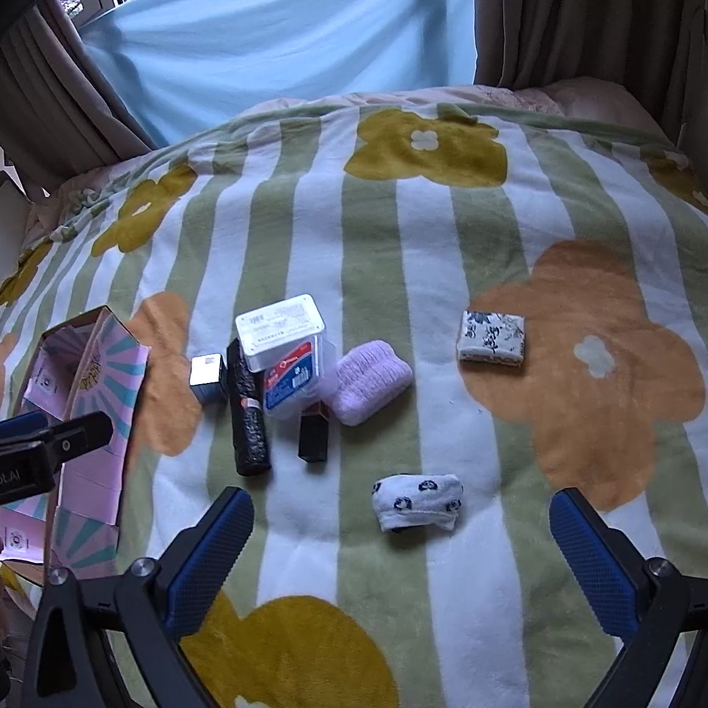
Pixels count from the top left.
- To centre the floral white packet near (x=492, y=339) in the photo, should the camera be panned right or left?
- right
- If you spun the picture half a turn, which of the printed white sock ball near (x=418, y=500) or the floral white packet near (x=492, y=339) would sit higher in the frame?
- the printed white sock ball
